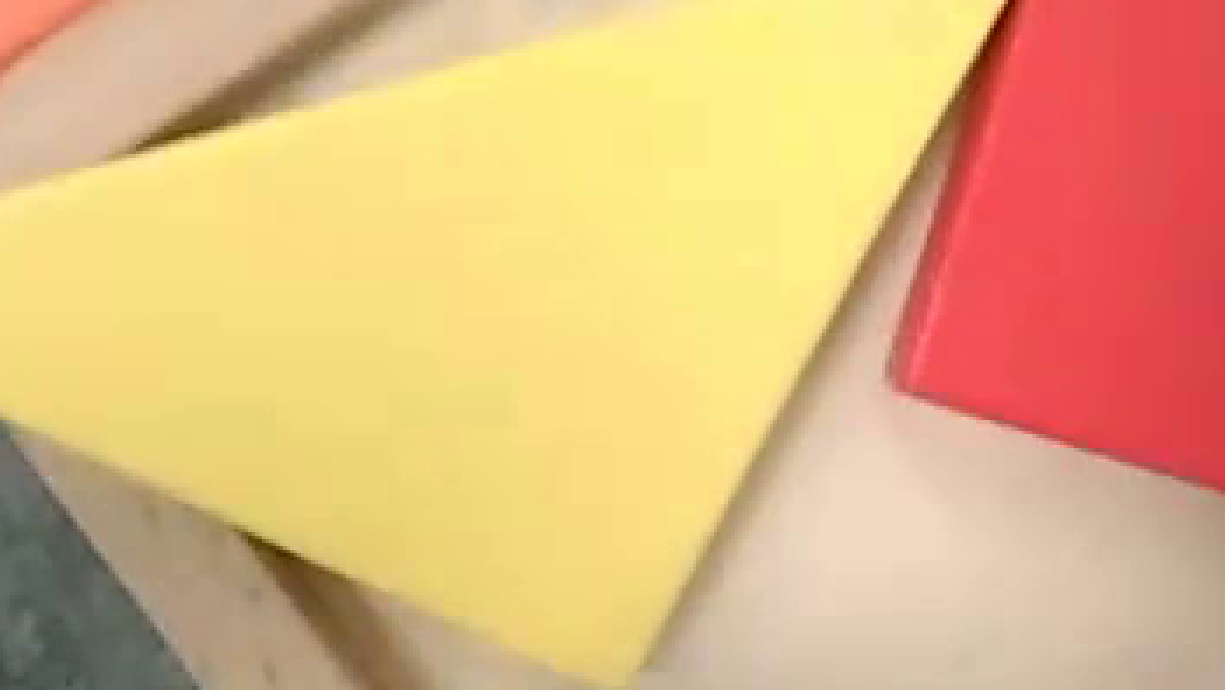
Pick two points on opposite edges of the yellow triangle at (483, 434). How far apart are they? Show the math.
True size ~ 4.7 cm
Opposite edges: (385, 88), (550, 667)
Size in the image = sqrt((550 - 385)**2 + (667 - 88)**2) = 602 px
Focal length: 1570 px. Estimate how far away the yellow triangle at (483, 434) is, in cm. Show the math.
Distance = focal length * true size / size in the image = 1570 * 4.7 / 602 = 12.3 cm
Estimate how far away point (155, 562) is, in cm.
13.1
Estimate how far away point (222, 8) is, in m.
0.126
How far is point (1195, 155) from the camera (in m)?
0.133
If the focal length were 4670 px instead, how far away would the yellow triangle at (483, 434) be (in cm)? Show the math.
Distance = focal length * true size / size in the image = 4670 * 4.7 / 602 = 36.5 cm
